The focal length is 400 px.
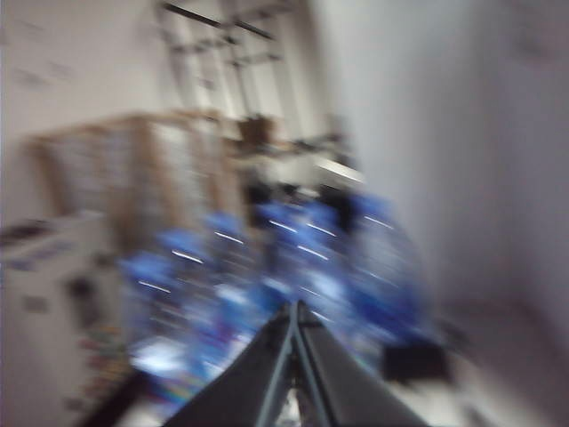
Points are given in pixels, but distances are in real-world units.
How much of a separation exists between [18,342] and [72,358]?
0.665ft

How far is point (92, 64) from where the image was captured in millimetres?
2319

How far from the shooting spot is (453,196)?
520mm

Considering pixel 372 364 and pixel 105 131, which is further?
pixel 105 131

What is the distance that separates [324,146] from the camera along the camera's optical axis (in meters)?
3.148

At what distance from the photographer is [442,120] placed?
495mm

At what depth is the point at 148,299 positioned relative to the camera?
1.380ft

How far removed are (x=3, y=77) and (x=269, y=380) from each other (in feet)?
8.386

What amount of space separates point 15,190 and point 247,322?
199.6cm

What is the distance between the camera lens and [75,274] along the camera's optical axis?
148.8cm

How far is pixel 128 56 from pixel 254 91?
0.894 metres

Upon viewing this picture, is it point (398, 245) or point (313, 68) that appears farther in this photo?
point (313, 68)

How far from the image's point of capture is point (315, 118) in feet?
10.247

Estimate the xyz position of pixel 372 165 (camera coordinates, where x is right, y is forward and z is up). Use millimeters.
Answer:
(108, 541, 65)

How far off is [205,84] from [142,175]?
3.858 feet

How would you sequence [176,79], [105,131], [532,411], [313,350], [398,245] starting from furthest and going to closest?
1. [176,79]
2. [105,131]
3. [398,245]
4. [532,411]
5. [313,350]

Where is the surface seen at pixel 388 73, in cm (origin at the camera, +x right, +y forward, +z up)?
(11.8, 49.7, 17.3)

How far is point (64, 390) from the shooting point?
1.387 metres

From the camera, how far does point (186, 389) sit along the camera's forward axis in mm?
425

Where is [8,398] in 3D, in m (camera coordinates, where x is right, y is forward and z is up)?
(-0.938, 1.327, -0.607)

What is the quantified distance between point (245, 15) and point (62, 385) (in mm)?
2525

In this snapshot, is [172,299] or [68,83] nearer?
[172,299]

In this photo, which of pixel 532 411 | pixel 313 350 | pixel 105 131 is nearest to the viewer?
pixel 313 350
